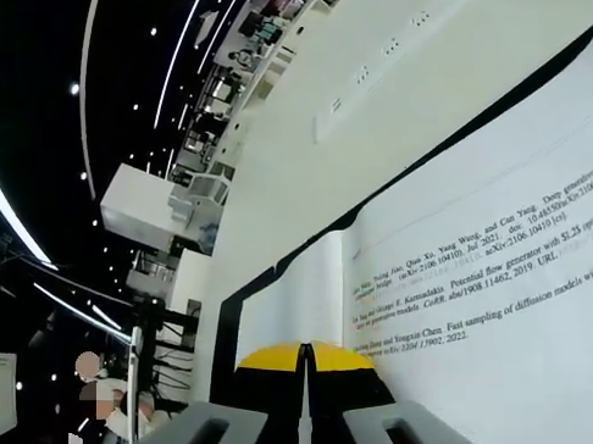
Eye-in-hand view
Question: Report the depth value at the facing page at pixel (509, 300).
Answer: about 5.3 centimeters

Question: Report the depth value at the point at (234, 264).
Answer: about 38.0 centimeters

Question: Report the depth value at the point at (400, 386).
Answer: about 7.2 centimeters

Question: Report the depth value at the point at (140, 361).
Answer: about 38.6 centimeters

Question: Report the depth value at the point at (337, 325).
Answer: about 11.7 centimeters

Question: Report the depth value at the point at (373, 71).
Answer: about 20.3 centimeters

